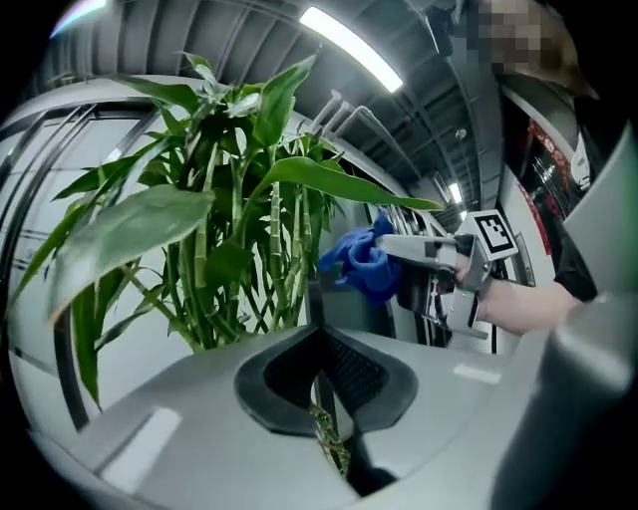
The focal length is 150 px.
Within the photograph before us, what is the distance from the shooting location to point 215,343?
180 millimetres

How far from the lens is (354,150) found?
1.908 metres

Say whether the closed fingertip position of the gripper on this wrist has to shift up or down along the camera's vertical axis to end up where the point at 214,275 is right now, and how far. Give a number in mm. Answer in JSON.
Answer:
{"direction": "up", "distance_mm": 28}

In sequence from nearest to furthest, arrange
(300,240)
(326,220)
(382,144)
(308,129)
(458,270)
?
(458,270), (300,240), (326,220), (308,129), (382,144)

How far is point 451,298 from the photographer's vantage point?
135 mm

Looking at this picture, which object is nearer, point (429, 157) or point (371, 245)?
point (371, 245)

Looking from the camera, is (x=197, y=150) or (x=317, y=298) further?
(x=317, y=298)

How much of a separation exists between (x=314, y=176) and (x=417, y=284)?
20.2cm

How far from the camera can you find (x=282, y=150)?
0.896 feet

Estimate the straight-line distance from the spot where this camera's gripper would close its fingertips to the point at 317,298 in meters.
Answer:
0.700

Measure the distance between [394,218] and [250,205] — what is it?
2055 mm

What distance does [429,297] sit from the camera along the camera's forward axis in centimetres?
18.0

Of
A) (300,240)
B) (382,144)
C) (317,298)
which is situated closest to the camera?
(300,240)

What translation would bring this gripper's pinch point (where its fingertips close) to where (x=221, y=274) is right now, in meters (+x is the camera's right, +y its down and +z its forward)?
(-0.119, -0.029, 0.045)

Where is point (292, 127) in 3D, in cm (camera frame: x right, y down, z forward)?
(-25.7, -126.0, 122.9)

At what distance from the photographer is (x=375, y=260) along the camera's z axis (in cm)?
16.4

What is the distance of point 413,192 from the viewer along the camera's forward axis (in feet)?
8.873

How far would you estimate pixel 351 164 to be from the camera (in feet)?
5.031

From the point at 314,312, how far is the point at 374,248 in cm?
65.2

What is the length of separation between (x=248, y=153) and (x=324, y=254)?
0.228m

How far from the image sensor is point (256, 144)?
22.4 centimetres

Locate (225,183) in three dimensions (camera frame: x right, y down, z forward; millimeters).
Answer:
(-154, -115, 214)

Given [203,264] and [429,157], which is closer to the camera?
[203,264]

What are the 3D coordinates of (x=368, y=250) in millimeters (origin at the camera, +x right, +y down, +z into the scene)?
(60, -3, 176)

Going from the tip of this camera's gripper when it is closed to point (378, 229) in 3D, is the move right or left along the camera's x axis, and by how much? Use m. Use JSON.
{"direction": "right", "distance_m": 0.071}

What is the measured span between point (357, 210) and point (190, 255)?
140.6 cm

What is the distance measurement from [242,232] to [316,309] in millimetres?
657
